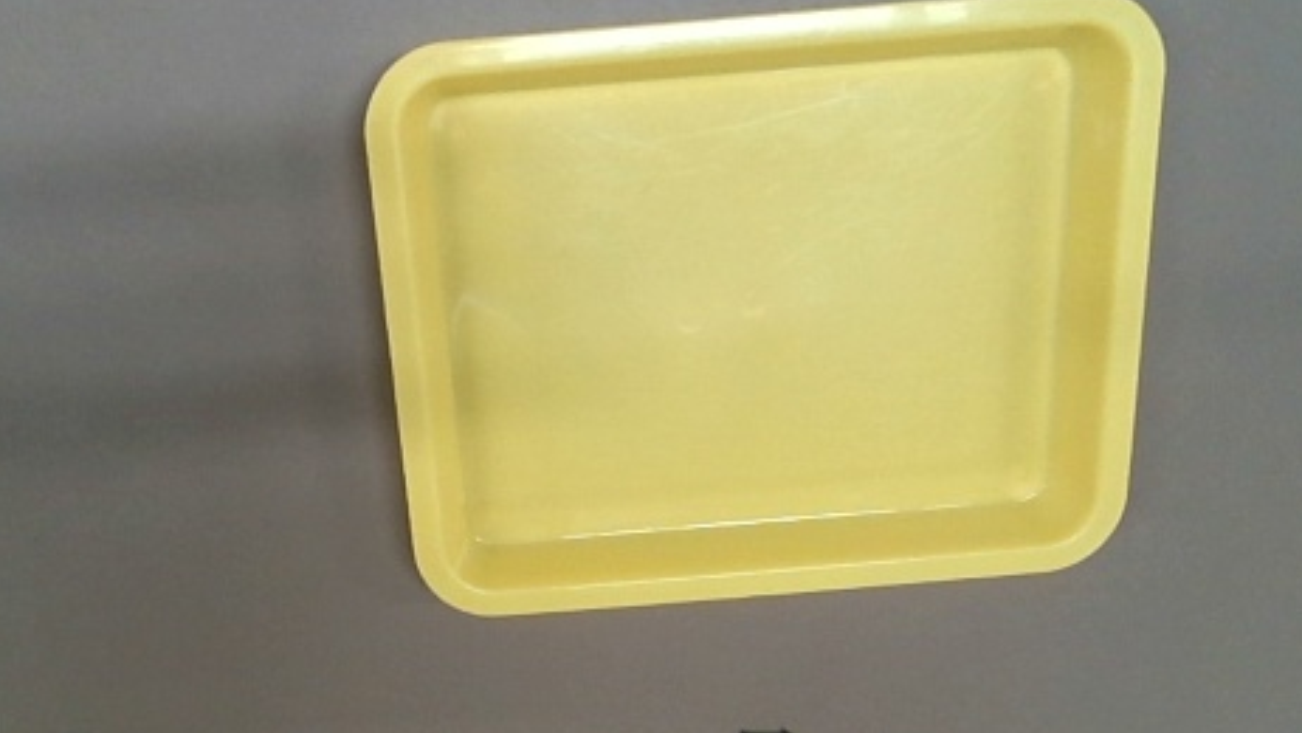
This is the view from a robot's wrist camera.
Prompt: Quick check: width of the yellow tray seen at (762, 303)? Use centimeters. Answer in a sentence.
Response: The real-world width of the yellow tray seen at (762, 303) is close to 33.5 centimeters.

Prompt: What's the z-distance of the yellow tray seen at (762, 303) from the camera? Use centimeters. Answer in a sentence.
Response: From the viewpoint of this photo, the yellow tray seen at (762, 303) is 50.4 centimeters away.

